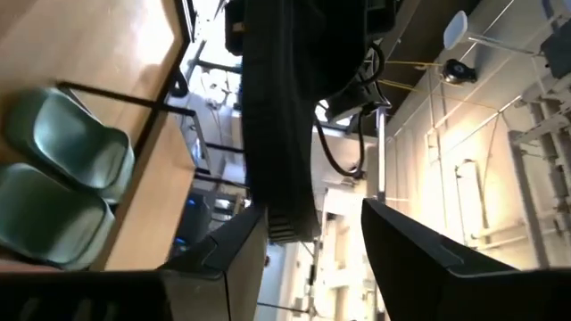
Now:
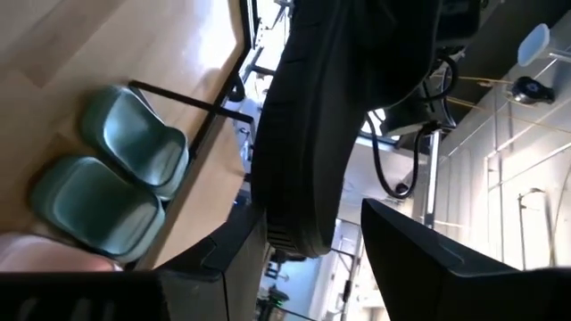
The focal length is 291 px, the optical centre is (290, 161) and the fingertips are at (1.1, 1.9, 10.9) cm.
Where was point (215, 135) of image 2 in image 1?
[158, 132]
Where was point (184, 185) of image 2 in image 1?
[131, 185]
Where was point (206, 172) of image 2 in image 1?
[152, 170]
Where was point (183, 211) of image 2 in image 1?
[130, 212]
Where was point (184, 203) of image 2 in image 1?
[131, 204]
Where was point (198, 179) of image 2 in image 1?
[144, 178]
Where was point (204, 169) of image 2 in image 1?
[149, 167]
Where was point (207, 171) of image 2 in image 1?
[153, 169]
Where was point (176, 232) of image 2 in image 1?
[125, 234]
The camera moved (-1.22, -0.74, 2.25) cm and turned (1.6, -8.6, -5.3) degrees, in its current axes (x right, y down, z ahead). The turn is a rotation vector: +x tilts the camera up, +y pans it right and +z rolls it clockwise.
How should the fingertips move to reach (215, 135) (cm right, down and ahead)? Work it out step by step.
Match in image 1: (158, 132)
Lens distortion: small
Corrected for the turn = (158, 132) rotated by (-1.6, 8.6, 5.3) degrees = (211, 132)
Disparity in x = 211 - 215 = -4 px, too small to triangulate
Estimated depth ≈ 35.2 cm
Right of the camera = (x - centre x) * depth / focal length = (215 - 290) * 35.2 / 291 = -9.1 cm
Down from the camera = (y - centre y) * depth / focal length = (135 - 161) * 35.2 / 291 = -3.1 cm
Offset = (right, down, depth) - fingertips = (-9.1, -3.1, 35.2) - (1.1, 1.9, 10.9) = (-10.2, -5.0, 24.3) cm
Would the fingertips close on that exact spot? no
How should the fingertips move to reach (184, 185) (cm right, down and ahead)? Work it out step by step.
Match in image 1: (131, 185)
Lens distortion: small
Corrected for the turn = (131, 185) rotated by (-1.6, 8.6, 5.3) degrees = (182, 179)
Disparity in y = 179 - 185 = -6 px, too small to triangulate
Estimated depth ≈ 31.9 cm
Right of the camera = (x - centre x) * depth / focal length = (184 - 290) * 31.9 / 291 = -11.6 cm
Down from the camera = (y - centre y) * depth / focal length = (185 - 161) * 31.9 / 291 = 2.6 cm
Offset = (right, down, depth) - fingertips = (-11.6, 2.6, 31.9) - (1.1, 1.9, 10.9) = (-12.7, 0.7, 21.0) cm
Would the fingertips close on that exact spot? no
